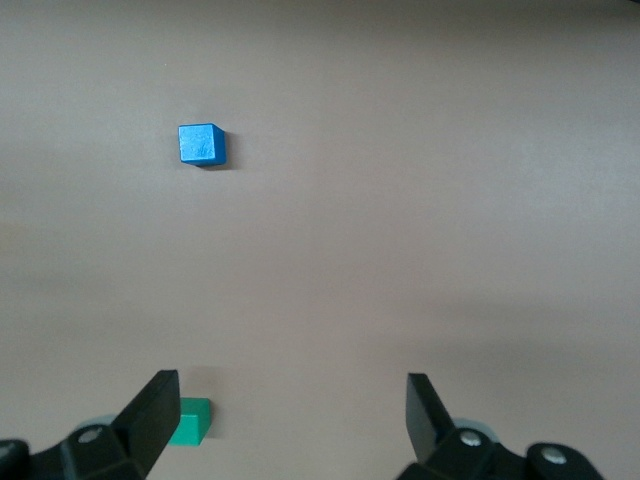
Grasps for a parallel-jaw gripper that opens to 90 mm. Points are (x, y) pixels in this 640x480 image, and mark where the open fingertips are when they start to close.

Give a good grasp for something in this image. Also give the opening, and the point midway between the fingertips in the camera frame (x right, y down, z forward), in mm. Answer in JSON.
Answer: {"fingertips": [[203, 116], [210, 175]], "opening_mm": 83, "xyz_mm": [-164, -135, 549]}

